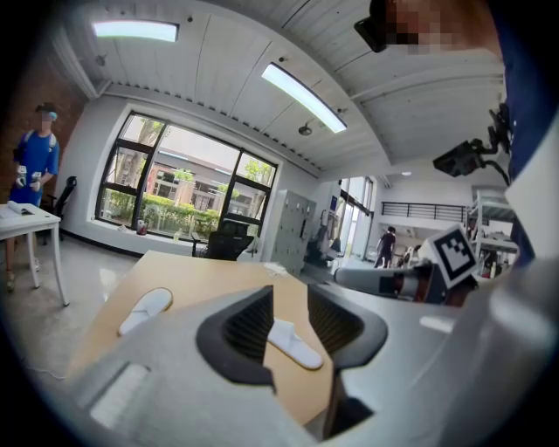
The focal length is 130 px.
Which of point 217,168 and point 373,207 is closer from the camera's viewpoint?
point 217,168

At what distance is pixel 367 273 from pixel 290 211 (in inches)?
96.04

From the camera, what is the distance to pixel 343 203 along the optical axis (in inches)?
168.18

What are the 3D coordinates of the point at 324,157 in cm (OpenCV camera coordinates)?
(89.3, -144.1, 273.9)

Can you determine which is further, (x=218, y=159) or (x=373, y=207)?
(x=373, y=207)

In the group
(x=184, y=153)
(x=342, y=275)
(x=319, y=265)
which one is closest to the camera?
(x=342, y=275)

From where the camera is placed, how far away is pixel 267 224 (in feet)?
9.147

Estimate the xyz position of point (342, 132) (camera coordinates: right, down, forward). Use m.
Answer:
(0.945, -1.456, 1.800)

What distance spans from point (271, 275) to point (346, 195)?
423.7cm

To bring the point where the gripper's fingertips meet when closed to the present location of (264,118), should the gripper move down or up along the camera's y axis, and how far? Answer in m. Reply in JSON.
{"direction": "up", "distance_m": 1.831}

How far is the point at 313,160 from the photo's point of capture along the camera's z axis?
2.981m

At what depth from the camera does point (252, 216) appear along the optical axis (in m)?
2.942

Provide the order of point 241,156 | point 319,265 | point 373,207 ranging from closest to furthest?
point 241,156 < point 319,265 < point 373,207

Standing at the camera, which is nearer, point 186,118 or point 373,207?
point 186,118

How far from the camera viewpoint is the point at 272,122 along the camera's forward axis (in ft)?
6.530

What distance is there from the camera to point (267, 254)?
2520 mm

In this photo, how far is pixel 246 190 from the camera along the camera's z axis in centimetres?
277.8

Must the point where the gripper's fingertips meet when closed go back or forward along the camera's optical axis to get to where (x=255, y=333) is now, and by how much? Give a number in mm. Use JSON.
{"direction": "back", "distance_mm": 36}

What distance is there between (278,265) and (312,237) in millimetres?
2497

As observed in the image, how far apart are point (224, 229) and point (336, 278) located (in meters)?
1.286

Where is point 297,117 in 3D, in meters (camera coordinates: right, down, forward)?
(0.192, -1.649, 1.755)

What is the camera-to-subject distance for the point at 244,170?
269.1cm

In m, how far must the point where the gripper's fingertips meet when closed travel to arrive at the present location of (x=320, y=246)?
3.361

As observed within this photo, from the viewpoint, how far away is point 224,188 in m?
2.507

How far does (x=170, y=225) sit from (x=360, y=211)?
5588 mm

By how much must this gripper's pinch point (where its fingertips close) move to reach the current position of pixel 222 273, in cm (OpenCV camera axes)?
(-39.4, 27.4, 60.8)

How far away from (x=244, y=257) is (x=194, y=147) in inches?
96.41
